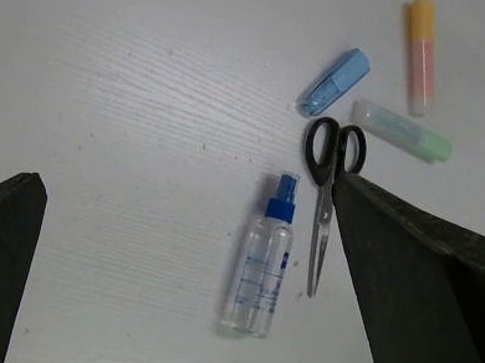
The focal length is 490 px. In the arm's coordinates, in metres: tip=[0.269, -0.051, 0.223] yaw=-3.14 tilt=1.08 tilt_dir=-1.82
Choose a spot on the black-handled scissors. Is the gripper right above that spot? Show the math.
Black-handled scissors: pixel (326, 167)
Spot straight below the gripper: (71, 191)
Offset right in the picture ≈ 0.219 m
Offset up in the picture ≈ 0.022 m
Picture right, in the arm's axes = (cos(yaw), sin(yaw)) = (cos(-3.14), sin(-3.14)) = (-1.000, -0.002)
Picture up, in the arm's axes = (-sin(yaw), cos(yaw)) = (0.002, -1.000)
Move = offset right · picture right + offset up · picture up = 0.219 · (-1.000, -0.002) + 0.022 · (0.002, -1.000) = (-0.219, -0.022) m
New position = tip + move = (0.269, -0.051) + (-0.219, -0.022) = (0.050, -0.073) m
Length of the move = √((-0.219)² + (-0.022)²) = 0.220 m
Lined up (within 0.02 m)? 0.220 ≥ 0.02, so no
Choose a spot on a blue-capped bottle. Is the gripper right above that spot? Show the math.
Blue-capped bottle: pixel (251, 300)
Spot straight below the gripper: (71, 191)
Offset right in the picture ≈ 0.136 m
Offset up in the picture ≈ -0.083 m
Picture right, in the arm's axes = (cos(yaw), sin(yaw)) = (cos(-3.14), sin(-3.14)) = (-1.000, -0.002)
Picture up, in the arm's axes = (-sin(yaw), cos(yaw)) = (0.002, -1.000)
Move = offset right · picture right + offset up · picture up = 0.136 · (-1.000, -0.002) + (-0.083) · (0.002, -1.000) = (-0.136, 0.083) m
New position = tip + move = (0.269, -0.051) + (-0.136, 0.083) = (0.133, 0.032) m
Length of the move = √((-0.136)² + 0.083²) = 0.159 m
Lined up (within 0.02 m)? 0.159 ≥ 0.02, so no
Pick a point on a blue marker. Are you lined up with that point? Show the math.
Blue marker: pixel (351, 66)
Spot straight below the gripper: (71, 191)
Offset right in the picture ≈ 0.242 m
Offset up in the picture ≈ 0.113 m
Picture right, in the arm's axes = (cos(yaw), sin(yaw)) = (cos(-3.14), sin(-3.14)) = (-1.000, -0.002)
Picture up, in the arm's axes = (-sin(yaw), cos(yaw)) = (0.002, -1.000)
Move = offset right · picture right + offset up · picture up = 0.242 · (-1.000, -0.002) + 0.113 · (0.002, -1.000) = (-0.242, -0.113) m
New position = tip + move = (0.269, -0.051) + (-0.242, -0.113) = (0.027, -0.164) m
Length of the move = √((-0.242)² + (-0.113)²) = 0.267 m
Lined up (within 0.02 m)? 0.267 ≥ 0.02, so no
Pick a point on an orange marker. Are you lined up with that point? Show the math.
Orange marker: pixel (420, 22)
Spot straight below the gripper: (71, 191)
Offset right in the picture ≈ 0.333 m
Offset up in the picture ≈ 0.167 m
Picture right, in the arm's axes = (cos(yaw), sin(yaw)) = (cos(-3.14), sin(-3.14)) = (-1.000, -0.002)
Picture up, in the arm's axes = (-sin(yaw), cos(yaw)) = (0.002, -1.000)
Move = offset right · picture right + offset up · picture up = 0.333 · (-1.000, -0.002) + 0.167 · (0.002, -1.000) = (-0.333, -0.168) m
New position = tip + move = (0.269, -0.051) + (-0.333, -0.168) = (-0.064, -0.219) m
Length of the move = √((-0.333)² + (-0.168)²) = 0.373 m
Lined up (within 0.02 m)? 0.373 ≥ 0.02, so no
